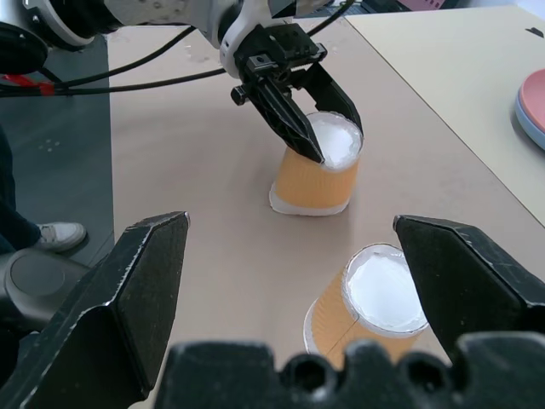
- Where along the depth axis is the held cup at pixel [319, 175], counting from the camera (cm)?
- 26.5cm or so.
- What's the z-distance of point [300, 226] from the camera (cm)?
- Looks like 29.4cm.
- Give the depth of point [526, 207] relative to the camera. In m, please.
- Maybe 0.337m.
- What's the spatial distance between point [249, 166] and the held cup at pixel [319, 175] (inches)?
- Around 3.7in, point to point.
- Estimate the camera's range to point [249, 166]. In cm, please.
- The depth is 33.6cm.
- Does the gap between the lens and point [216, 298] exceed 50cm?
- no
